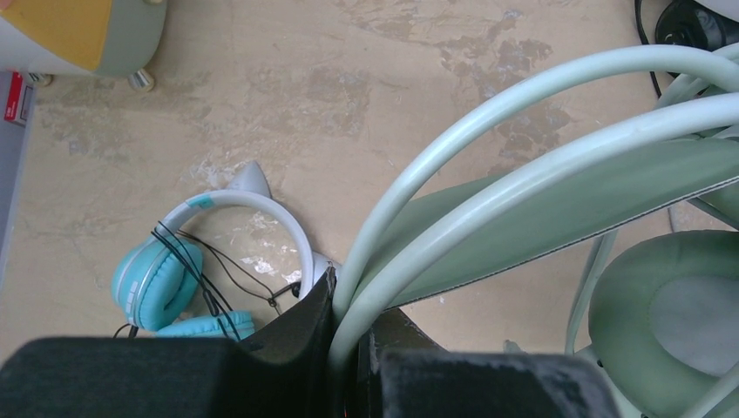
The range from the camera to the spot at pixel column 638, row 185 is 9 cm.
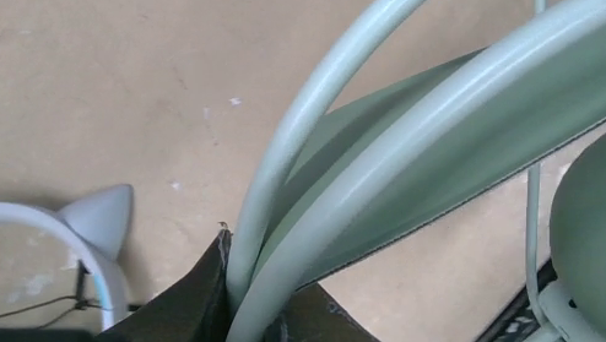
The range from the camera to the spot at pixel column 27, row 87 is 36 cm.
